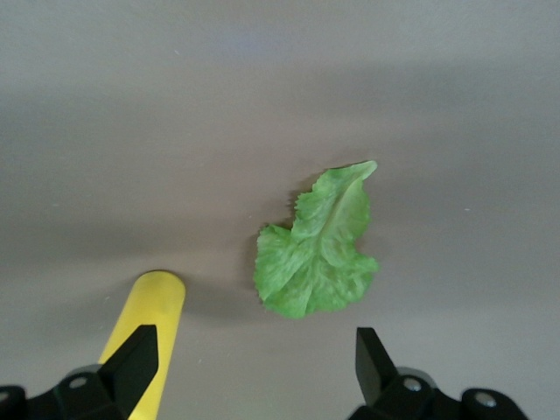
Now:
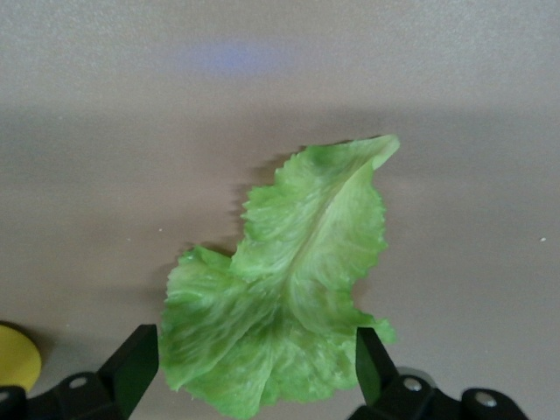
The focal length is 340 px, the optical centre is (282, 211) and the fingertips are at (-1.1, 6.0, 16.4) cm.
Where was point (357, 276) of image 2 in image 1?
[356, 236]
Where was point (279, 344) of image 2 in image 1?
[315, 275]
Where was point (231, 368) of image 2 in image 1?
[289, 290]
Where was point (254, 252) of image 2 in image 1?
[301, 226]
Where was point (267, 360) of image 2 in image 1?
[309, 284]
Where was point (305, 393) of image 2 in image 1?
[331, 304]
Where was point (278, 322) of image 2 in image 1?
[315, 263]
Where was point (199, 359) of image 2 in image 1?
[275, 283]
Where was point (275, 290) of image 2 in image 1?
[312, 245]
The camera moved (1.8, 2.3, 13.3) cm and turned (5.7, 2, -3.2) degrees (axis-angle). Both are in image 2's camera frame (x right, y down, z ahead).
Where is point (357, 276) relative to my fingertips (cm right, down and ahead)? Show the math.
In image 1: (356, 236)
Lens distortion: small, but the shift is too small to rely on once the turn is undone
Depth by eye ~ 14.5 cm
Right of the camera = (x - centre x) * depth / focal length = (357 - 282) * 14.5 / 340 = 3.2 cm
Down from the camera = (y - centre y) * depth / focal length = (276 - 211) * 14.5 / 340 = 2.8 cm
Offset = (right, down, depth) - fingertips = (3.2, 2.8, 14.5) - (-1.1, 6.0, 16.4) = (4.3, -3.2, -1.9) cm
Between the fingers? no
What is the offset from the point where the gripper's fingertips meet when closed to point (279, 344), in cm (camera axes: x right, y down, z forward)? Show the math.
In image 1: (315, 275)
Lens distortion: small
Without the rotation = (315, 275) rotated by (-5.7, -2, 3.2) degrees = (299, 312)
Shift in y = 312 - 344 = -32 px
Pixels from centre = 312 - 211 = 101 px
Depth = (focal length * move down - pixels from centre * move ahead) / shift = (340 * 2.3 - 101 * 13.3) / (-32) = (782 - 1343.3) / (-32) = -561.3 / (-32) = 17.5 cm
Right of the camera = (x - centre x) * depth / focal length = (279 - 282) * 17.5 / 340 = -0.2 cm
Down from the camera = (y - centre y) * depth / focal length = (344 - 211) * 17.5 / 340 = 6.8 cm
Offset = (right, down, depth) - fingertips = (-0.2, 6.8, 17.5) - (-1.1, 6.0, 16.4) = (0.9, 0.8, 1.1) cm
Between the fingers? maybe
